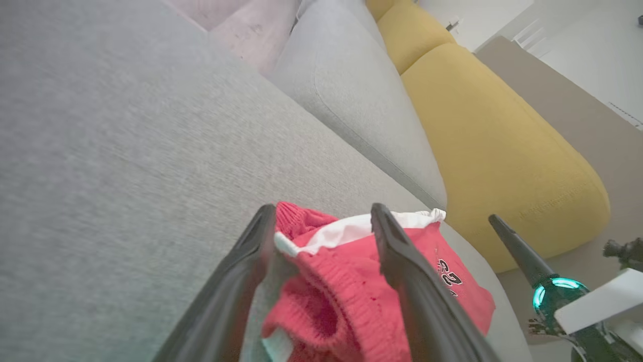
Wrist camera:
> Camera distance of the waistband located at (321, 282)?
12.4 cm
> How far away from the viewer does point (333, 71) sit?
56.2 cm
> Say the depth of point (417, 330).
6.5 cm
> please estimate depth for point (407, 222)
29.4 cm
